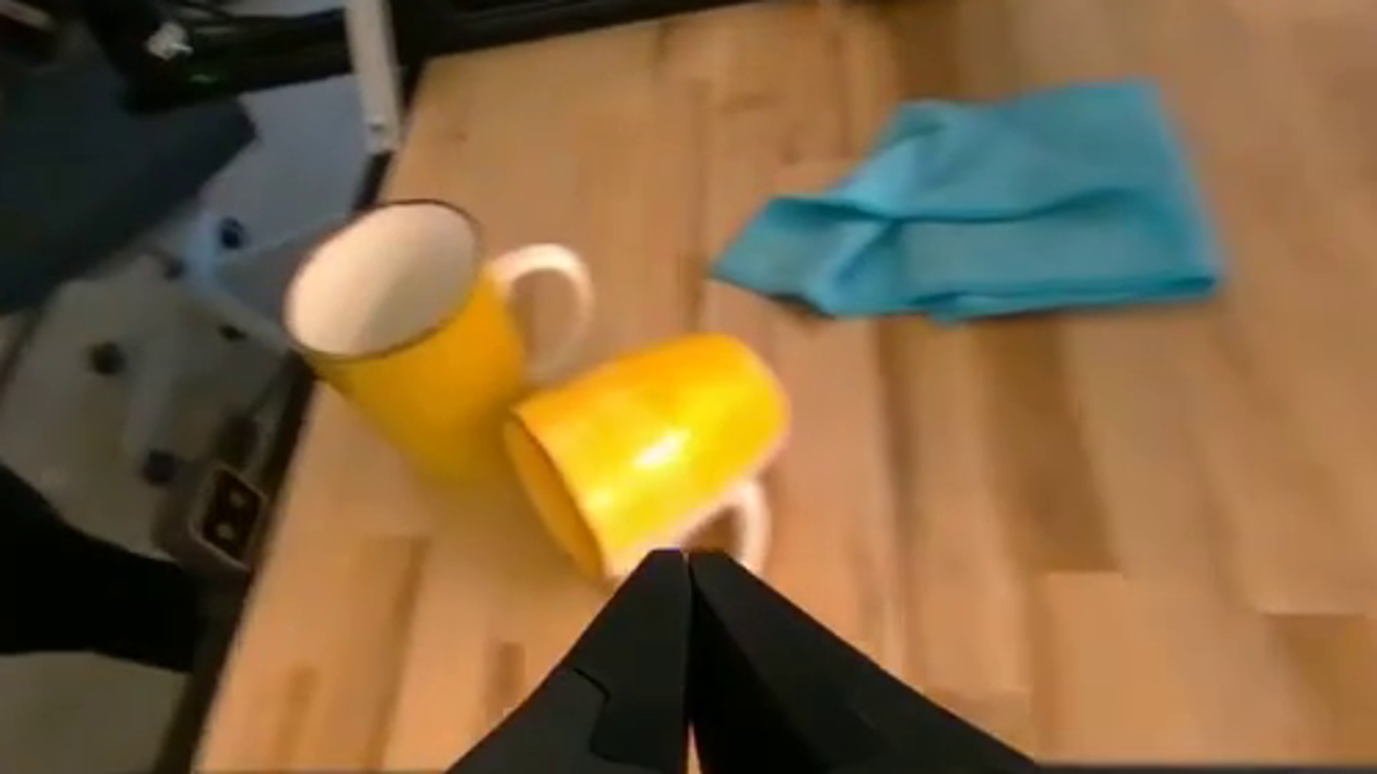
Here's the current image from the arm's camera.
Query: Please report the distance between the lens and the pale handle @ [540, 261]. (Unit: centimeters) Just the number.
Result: 41.3
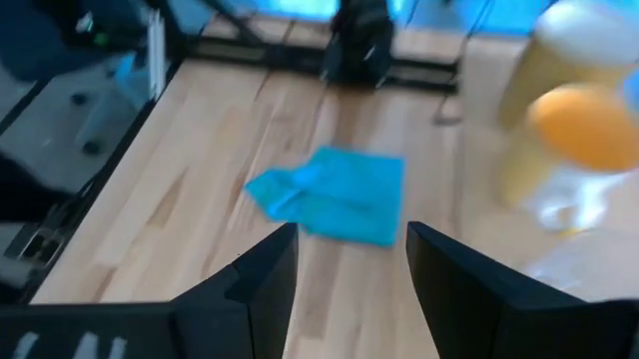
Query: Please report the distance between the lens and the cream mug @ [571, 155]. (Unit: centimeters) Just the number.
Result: 23.9
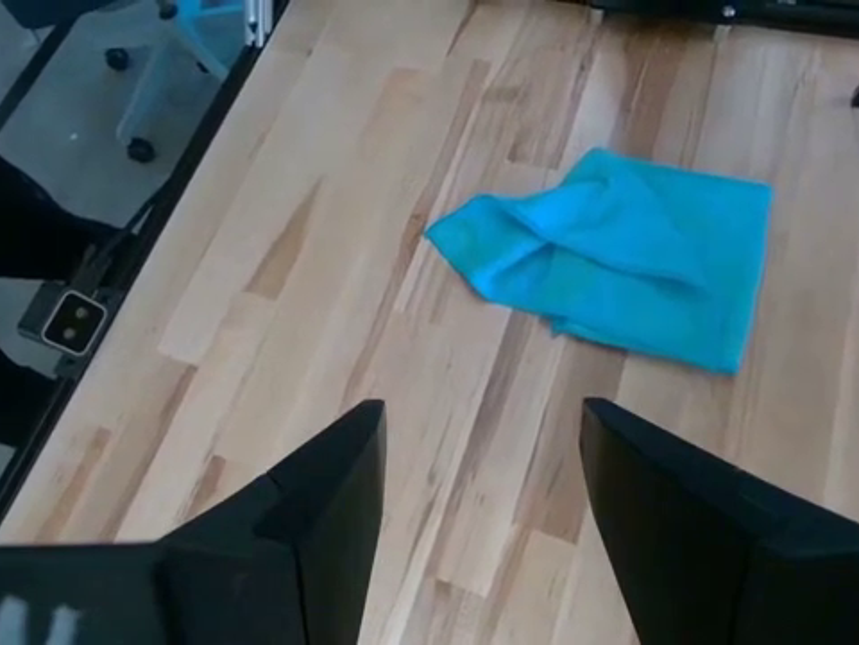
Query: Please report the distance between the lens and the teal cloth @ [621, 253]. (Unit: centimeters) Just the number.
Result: 41.3
